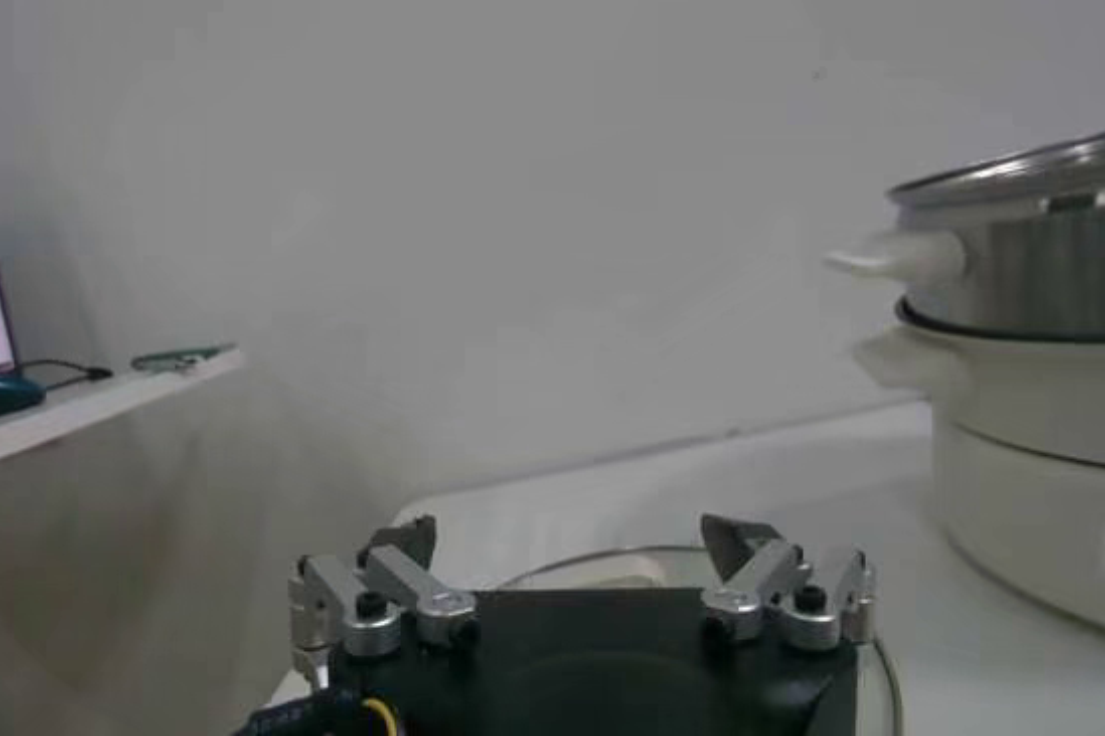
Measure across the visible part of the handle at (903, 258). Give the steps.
Physical size: about 7.2 cm
Endpoints: (826, 258), (965, 258)
Apparent size = 965 - 826 = 139 px
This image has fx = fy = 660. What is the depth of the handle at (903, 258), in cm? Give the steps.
Depth = focal length * physical size / apparent size = 660 * 7.2 / 139 = 34.2 cm
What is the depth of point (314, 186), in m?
0.68
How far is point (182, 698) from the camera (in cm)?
84.0
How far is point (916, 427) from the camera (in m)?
0.60
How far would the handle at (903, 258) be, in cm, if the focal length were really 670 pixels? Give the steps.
Depth = focal length * physical size / apparent size = 670 * 7.2 / 139 = 34.7 cm
